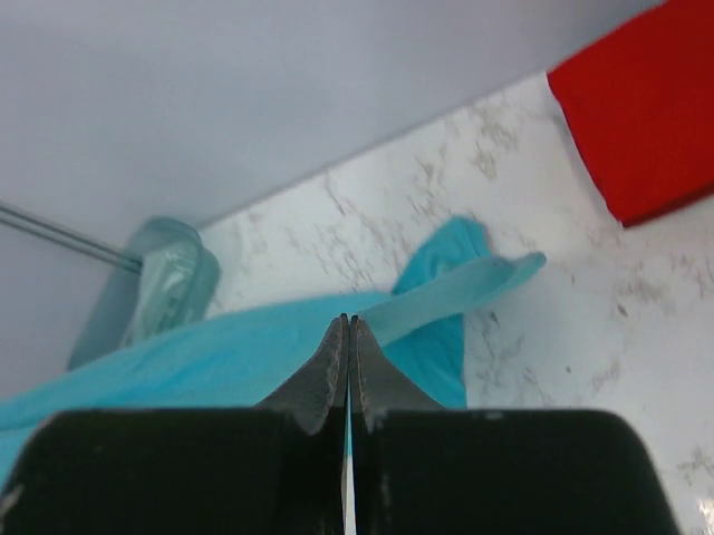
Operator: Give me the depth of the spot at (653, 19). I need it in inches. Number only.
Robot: 17.2
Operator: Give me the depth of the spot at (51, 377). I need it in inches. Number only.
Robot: 30.5
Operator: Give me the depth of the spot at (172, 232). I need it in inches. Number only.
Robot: 32.0
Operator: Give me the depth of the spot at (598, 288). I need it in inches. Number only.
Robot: 17.9
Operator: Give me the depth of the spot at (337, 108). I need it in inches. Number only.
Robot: 24.6
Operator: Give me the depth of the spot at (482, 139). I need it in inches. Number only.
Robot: 23.4
